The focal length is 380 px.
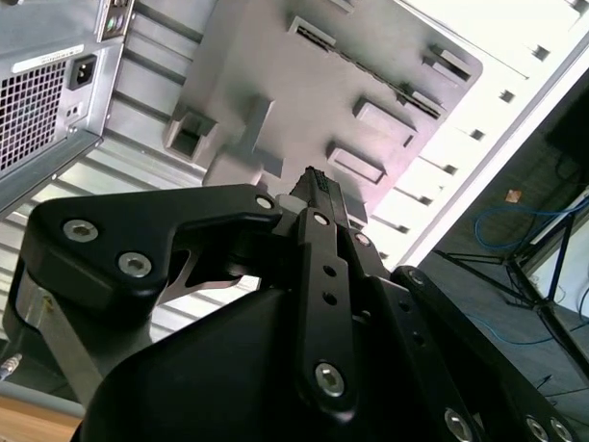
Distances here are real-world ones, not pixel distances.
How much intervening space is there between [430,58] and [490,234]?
47.89 inches

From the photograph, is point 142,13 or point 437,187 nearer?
point 142,13

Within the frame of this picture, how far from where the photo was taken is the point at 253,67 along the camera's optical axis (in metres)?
0.320

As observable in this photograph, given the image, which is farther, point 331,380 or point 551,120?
point 551,120

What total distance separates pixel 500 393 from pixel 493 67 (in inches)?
12.24

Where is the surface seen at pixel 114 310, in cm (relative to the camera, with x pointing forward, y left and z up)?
(7.2, 3.4, -1.7)

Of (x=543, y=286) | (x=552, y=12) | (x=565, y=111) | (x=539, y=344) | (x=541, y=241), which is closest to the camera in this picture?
(x=552, y=12)

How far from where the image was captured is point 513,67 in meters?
0.319

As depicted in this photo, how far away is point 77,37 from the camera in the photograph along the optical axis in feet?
0.778

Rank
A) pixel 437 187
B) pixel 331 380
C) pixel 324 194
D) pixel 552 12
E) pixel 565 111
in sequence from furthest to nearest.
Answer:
pixel 565 111, pixel 437 187, pixel 552 12, pixel 324 194, pixel 331 380

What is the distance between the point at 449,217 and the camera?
39.8cm

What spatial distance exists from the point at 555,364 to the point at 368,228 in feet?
6.268

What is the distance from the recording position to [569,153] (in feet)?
3.840

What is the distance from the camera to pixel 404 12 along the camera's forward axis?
294 mm

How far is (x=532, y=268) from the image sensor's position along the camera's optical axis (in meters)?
1.284

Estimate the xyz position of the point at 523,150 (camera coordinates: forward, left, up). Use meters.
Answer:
(1.177, -0.708, 0.218)

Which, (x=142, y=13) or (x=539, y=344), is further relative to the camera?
(x=539, y=344)

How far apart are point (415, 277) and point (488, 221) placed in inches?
53.48

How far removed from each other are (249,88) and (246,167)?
0.138 metres

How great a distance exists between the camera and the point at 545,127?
113.0cm

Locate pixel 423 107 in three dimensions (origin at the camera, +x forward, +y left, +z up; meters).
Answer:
(0.308, -0.105, 0.092)

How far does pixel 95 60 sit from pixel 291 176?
193 millimetres

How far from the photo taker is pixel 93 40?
0.260 metres
